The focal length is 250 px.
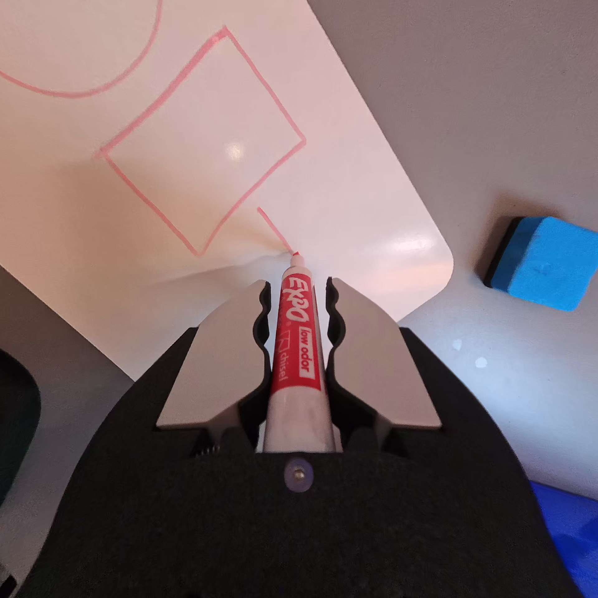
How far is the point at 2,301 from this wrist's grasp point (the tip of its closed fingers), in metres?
0.192

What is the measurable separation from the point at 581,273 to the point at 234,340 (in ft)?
0.691

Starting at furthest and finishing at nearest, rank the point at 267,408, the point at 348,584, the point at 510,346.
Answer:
the point at 510,346
the point at 267,408
the point at 348,584

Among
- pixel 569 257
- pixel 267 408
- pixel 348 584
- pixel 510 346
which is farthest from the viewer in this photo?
pixel 510 346

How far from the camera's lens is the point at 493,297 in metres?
0.179

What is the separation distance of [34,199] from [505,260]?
0.955 feet

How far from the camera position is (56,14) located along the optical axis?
0.125 metres

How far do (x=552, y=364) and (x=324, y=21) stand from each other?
0.914 ft

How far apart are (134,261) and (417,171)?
7.34 inches

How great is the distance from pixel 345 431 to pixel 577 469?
306mm

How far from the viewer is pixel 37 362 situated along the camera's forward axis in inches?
6.87

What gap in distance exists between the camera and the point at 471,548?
0.134 ft

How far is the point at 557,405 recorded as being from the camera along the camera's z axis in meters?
0.208

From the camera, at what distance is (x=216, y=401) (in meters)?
0.067

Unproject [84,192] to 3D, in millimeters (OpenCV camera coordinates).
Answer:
(-126, -63, 147)

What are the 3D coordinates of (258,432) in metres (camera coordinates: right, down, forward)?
(-0.031, 0.105, 0.197)

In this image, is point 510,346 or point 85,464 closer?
point 85,464

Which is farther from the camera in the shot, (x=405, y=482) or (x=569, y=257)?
(x=569, y=257)

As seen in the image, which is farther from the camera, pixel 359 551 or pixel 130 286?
pixel 130 286

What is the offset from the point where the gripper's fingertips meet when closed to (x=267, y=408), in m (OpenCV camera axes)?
(-0.010, 0.042, -0.066)

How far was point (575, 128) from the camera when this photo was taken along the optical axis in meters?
0.152

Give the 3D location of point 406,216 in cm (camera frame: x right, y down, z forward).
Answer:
(6.9, -5.3, 16.1)

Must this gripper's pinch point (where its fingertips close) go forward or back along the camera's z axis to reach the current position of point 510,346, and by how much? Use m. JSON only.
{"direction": "forward", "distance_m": 0.047}

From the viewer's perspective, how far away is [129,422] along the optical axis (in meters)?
0.063

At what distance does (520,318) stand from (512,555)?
19.6 cm

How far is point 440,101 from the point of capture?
0.145 metres

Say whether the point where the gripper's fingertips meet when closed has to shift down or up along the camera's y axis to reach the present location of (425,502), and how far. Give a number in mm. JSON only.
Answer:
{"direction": "down", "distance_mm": 45}
